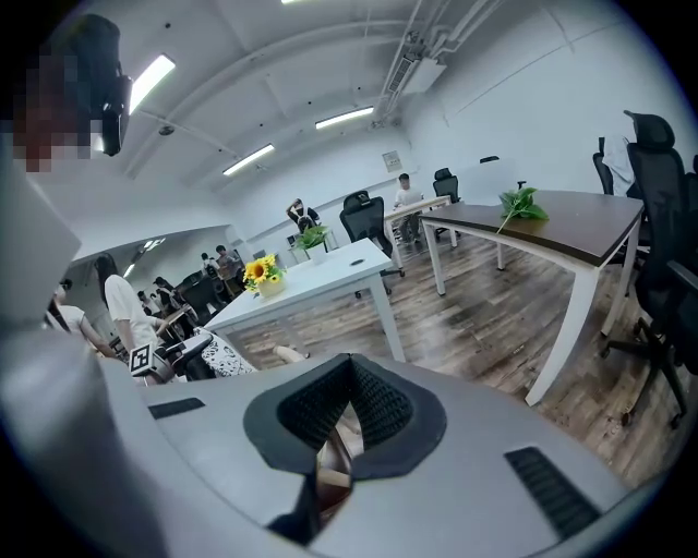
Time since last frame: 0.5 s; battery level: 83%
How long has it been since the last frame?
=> It has been 0.5 s since the last frame.
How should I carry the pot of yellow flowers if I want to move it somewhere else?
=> Hold it by the pot and keep it upright so the flowers aren't crushed.
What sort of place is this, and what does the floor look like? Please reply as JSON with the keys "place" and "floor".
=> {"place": "office-like room", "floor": "wood-look planks"}
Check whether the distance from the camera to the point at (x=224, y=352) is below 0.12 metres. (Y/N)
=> N
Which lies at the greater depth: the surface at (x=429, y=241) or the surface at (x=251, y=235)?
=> the surface at (x=251, y=235)
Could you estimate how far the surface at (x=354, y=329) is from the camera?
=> approx. 1.45 metres
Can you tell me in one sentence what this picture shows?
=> A wide-angle view of a bright room with desks, black office chairs, some plants and several people, with part of the gripper in the foreground.
